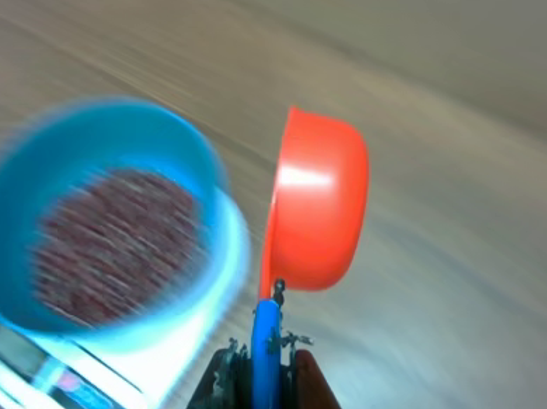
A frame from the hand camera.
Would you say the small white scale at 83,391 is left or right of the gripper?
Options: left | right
left
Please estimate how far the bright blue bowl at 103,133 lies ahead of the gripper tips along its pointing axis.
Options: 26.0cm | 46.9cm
26.0cm
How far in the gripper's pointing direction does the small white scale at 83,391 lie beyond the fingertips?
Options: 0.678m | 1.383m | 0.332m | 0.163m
0.163m
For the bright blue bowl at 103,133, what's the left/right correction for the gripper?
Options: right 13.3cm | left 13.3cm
left 13.3cm
